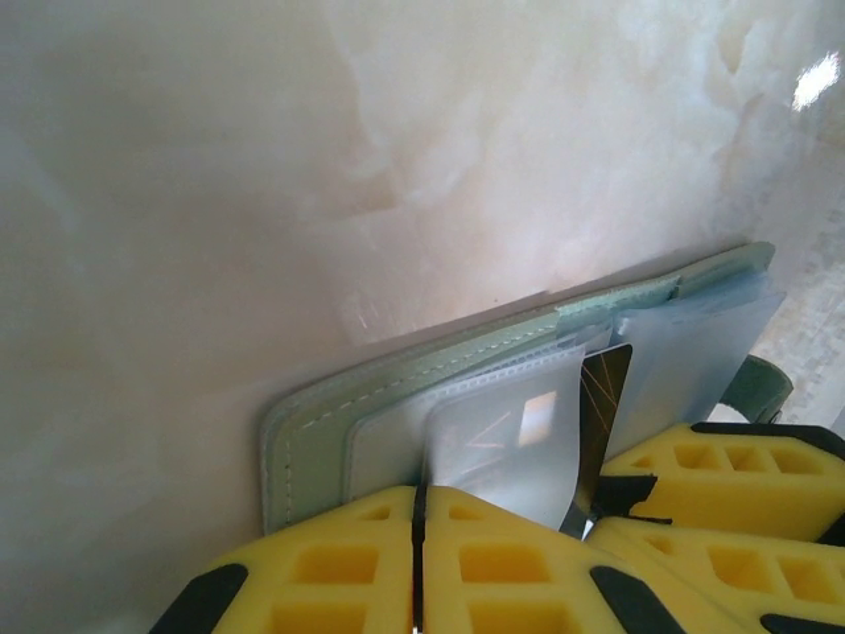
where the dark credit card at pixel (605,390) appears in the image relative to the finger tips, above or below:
Above.
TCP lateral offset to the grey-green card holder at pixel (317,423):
0.5 inches to the left.
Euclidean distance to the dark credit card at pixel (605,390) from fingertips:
1.9 inches.
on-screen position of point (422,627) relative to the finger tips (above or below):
Below.
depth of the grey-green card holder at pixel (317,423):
2.8 inches.
